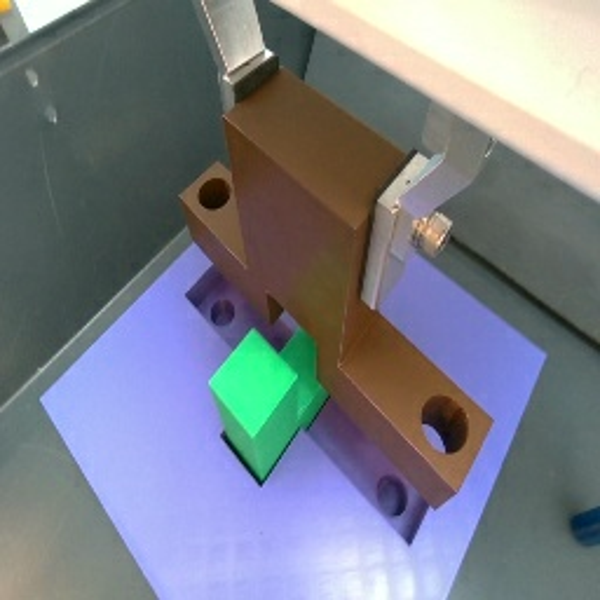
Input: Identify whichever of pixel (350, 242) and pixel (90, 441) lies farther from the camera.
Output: pixel (90, 441)
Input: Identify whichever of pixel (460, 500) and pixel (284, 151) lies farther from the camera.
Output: pixel (460, 500)
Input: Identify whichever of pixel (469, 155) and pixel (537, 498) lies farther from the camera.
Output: pixel (537, 498)
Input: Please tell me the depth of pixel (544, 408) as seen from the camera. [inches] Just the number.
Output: 10.9
